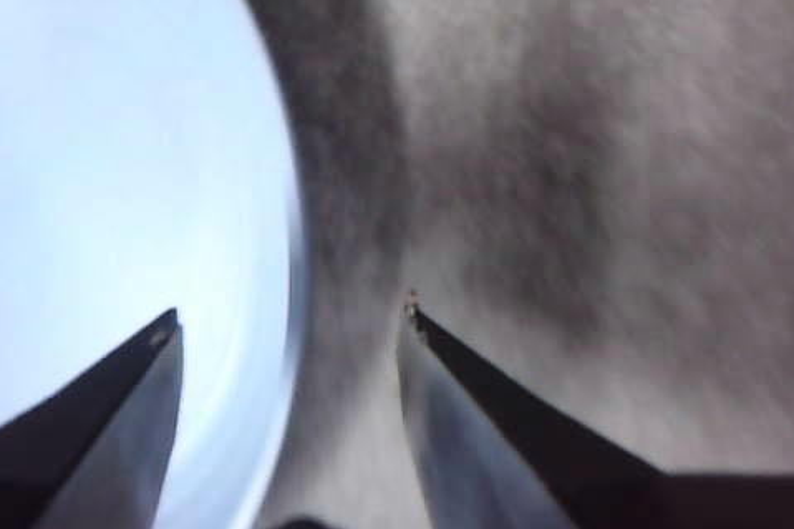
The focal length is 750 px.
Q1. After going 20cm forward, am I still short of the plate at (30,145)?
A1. nope

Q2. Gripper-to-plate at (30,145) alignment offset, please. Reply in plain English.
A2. 7.3cm to the left and 0.7cm up, roughly.

